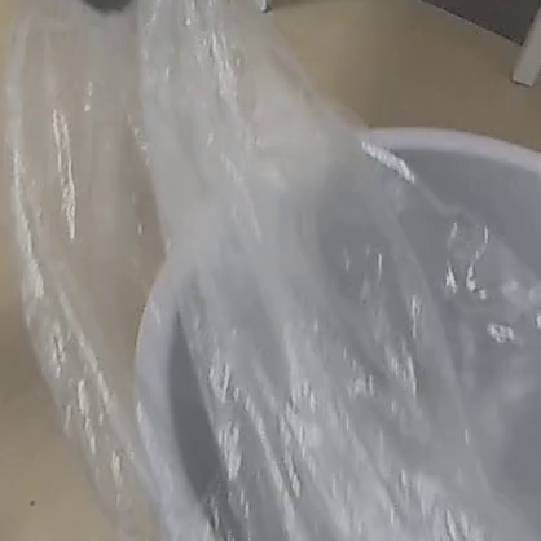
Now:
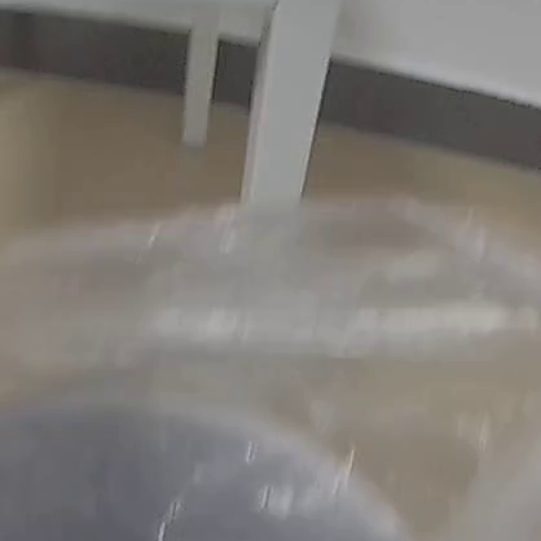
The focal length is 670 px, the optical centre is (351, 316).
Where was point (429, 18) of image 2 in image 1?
out of view
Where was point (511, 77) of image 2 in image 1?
out of view
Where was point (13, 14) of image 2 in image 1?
out of view
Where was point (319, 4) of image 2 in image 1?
out of view
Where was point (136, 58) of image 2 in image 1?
out of view
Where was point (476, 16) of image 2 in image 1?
out of view
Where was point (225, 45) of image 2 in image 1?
out of view
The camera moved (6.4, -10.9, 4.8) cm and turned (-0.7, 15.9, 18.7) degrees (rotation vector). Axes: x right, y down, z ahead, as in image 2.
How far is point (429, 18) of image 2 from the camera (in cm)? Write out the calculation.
Same point in image 1: out of view, so can't triangulate
Estimated depth ~ 68.5 cm
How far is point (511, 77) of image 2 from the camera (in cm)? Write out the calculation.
Same point in image 1: out of view, so can't triangulate
Estimated depth ~ 73.2 cm
